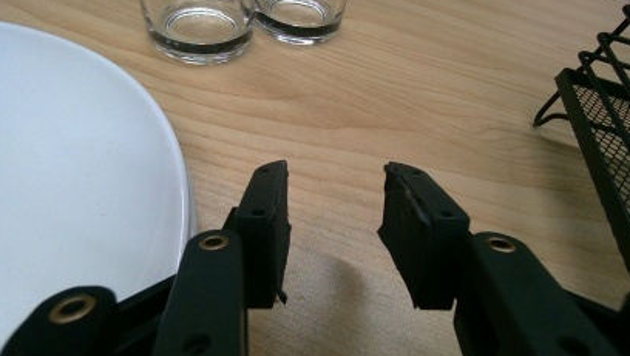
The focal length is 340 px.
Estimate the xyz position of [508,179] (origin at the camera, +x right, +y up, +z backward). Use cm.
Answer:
(9.4, -0.1, -16.3)

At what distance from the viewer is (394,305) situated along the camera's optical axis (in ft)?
0.377

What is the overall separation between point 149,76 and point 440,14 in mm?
222

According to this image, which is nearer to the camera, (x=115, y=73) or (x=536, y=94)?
(x=115, y=73)

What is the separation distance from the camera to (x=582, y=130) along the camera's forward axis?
0.140 m

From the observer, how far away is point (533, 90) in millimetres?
217

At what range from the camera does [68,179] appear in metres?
0.114

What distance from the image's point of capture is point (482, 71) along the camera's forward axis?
22.1cm

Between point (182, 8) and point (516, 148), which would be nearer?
point (182, 8)

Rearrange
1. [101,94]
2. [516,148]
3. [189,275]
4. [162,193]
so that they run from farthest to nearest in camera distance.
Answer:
[516,148] > [101,94] > [162,193] > [189,275]

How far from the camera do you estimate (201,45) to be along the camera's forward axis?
0.553ft

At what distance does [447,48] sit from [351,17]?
0.070 metres

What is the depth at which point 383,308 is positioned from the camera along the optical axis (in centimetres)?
11.4

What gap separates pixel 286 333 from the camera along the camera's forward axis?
0.340 ft

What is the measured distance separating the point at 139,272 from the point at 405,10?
257 mm

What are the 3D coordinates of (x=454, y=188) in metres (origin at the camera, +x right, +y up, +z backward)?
(0.064, -0.005, -0.153)

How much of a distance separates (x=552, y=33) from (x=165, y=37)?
29.6cm

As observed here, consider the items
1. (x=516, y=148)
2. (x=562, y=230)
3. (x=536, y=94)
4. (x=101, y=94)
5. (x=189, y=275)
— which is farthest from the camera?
(x=536, y=94)

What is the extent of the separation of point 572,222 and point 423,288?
12.2 cm

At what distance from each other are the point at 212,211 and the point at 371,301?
2.59 inches

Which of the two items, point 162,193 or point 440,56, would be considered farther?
point 440,56

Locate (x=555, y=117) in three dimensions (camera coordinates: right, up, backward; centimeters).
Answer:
(13.1, 3.3, -18.4)

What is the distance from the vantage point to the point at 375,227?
0.133 m
